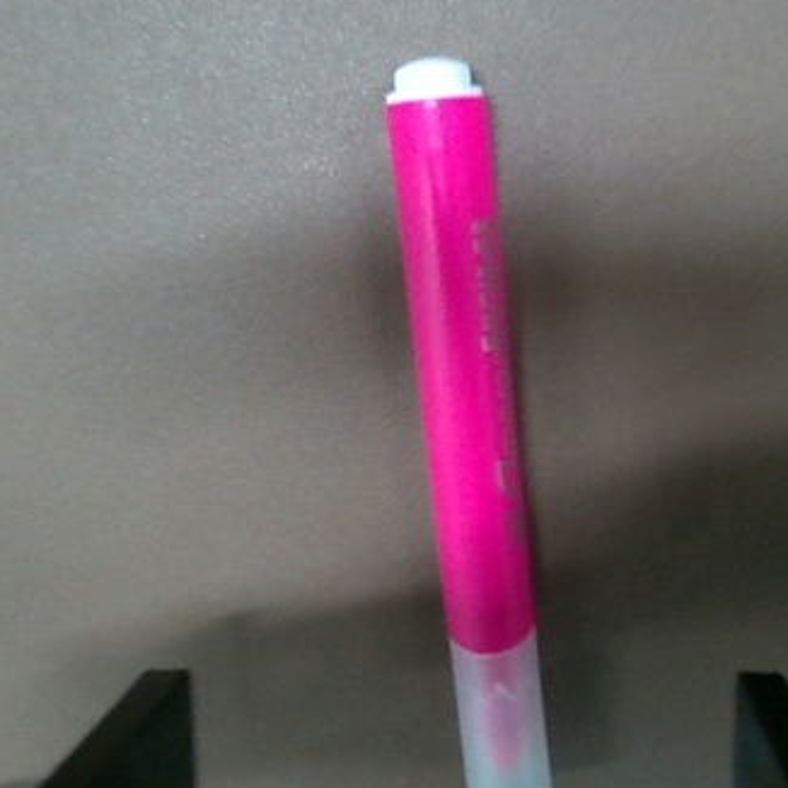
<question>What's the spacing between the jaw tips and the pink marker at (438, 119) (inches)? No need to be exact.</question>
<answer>4 inches</answer>
